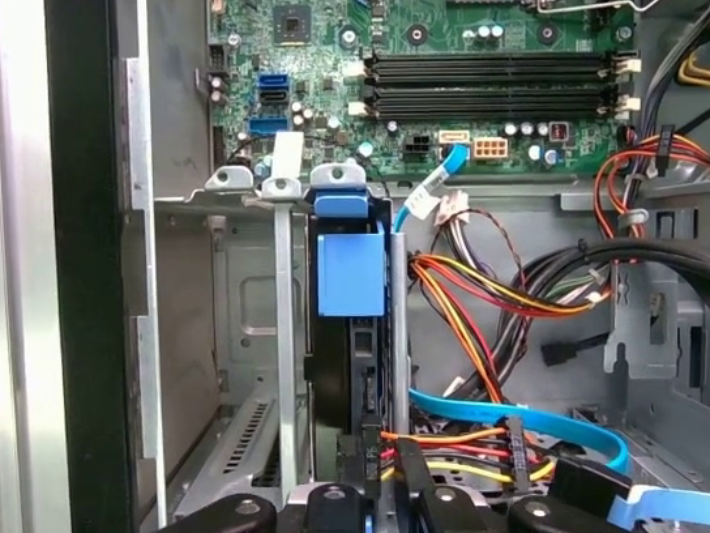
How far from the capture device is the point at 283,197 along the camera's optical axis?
6.36 inches

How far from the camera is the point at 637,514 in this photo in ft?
0.40

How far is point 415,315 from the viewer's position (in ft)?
1.06

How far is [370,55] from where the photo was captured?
29.7cm

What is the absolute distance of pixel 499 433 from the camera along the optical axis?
0.566 ft

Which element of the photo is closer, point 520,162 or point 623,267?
point 623,267

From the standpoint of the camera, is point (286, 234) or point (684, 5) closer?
point (286, 234)

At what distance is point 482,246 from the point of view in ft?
1.04

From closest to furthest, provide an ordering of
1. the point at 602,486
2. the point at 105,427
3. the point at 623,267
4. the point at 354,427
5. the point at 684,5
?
1. the point at 602,486
2. the point at 105,427
3. the point at 354,427
4. the point at 623,267
5. the point at 684,5

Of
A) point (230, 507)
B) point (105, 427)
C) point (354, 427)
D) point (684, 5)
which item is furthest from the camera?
point (684, 5)

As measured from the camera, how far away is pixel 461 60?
11.55 inches

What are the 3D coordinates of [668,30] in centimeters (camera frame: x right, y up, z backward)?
(18.8, 14.1, -30.7)

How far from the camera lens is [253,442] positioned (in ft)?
0.82

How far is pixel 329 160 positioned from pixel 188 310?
0.383ft

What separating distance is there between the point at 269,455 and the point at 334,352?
0.09 meters

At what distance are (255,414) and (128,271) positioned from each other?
0.520 ft

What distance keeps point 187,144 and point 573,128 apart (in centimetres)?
21.9

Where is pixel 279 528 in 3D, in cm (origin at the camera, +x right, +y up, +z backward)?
(-1.5, -5.1, -10.1)

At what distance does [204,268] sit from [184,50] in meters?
0.12

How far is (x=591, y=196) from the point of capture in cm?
30.7

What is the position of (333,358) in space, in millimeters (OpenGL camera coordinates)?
(-7, -30, -171)

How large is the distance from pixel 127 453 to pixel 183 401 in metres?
0.09
